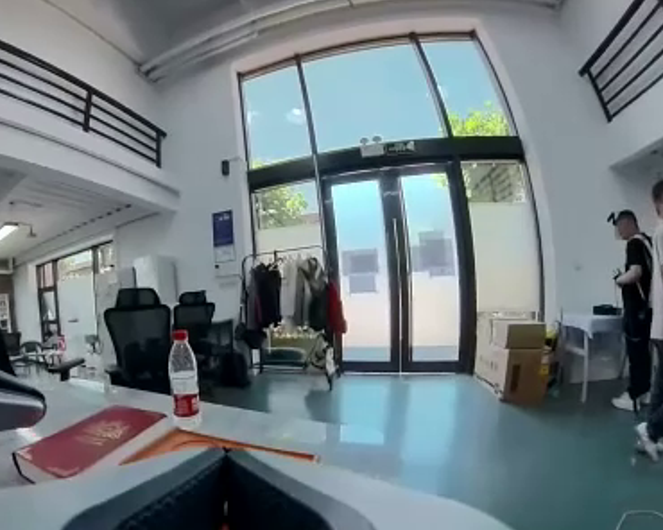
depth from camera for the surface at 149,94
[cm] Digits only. 333.0
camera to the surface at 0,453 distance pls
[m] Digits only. 0.174
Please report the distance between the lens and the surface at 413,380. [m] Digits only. 2.904
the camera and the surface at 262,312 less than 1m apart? no
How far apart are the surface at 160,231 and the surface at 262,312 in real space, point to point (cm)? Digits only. 203.8
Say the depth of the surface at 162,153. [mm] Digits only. 3474
